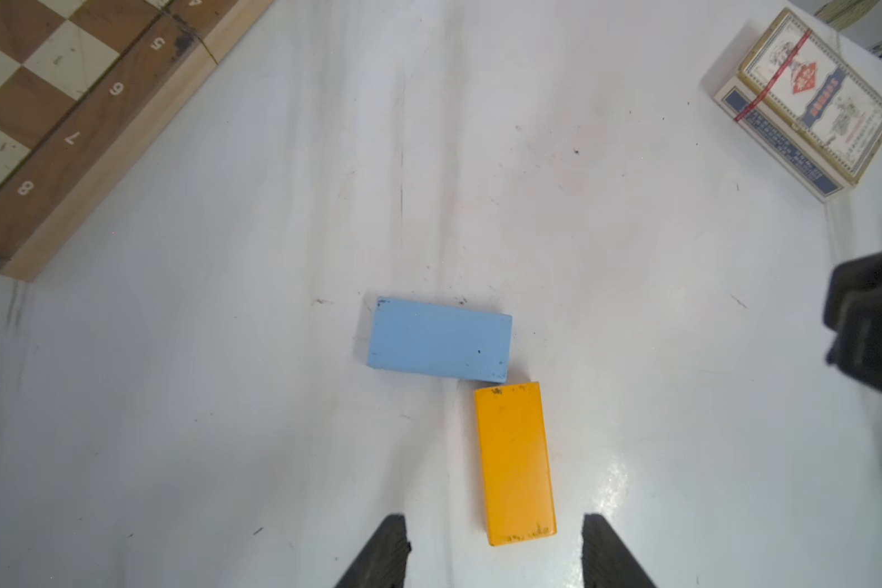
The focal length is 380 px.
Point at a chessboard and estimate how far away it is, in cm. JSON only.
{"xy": [51, 116], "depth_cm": 15.1}
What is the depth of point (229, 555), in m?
0.15
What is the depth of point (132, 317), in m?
0.16
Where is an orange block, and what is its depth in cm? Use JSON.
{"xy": [514, 464], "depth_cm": 15.8}
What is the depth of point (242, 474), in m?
0.16
